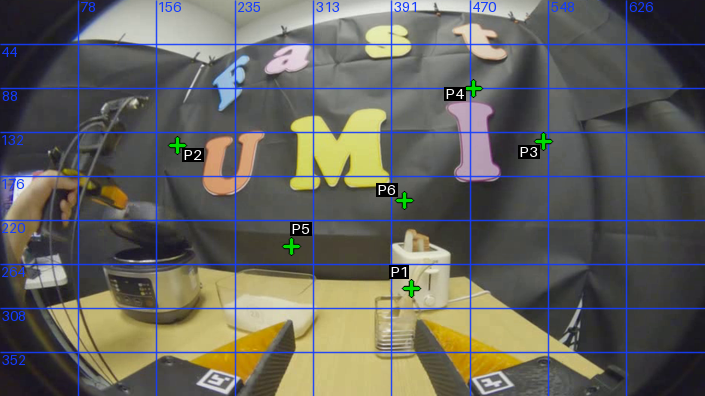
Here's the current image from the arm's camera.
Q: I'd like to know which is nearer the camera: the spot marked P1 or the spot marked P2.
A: the spot marked P1
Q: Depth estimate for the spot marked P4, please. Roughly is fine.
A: 72 cm
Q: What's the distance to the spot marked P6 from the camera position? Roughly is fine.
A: 76 cm
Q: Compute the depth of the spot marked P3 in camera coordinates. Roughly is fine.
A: 64 cm
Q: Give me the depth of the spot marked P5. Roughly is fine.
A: 85 cm
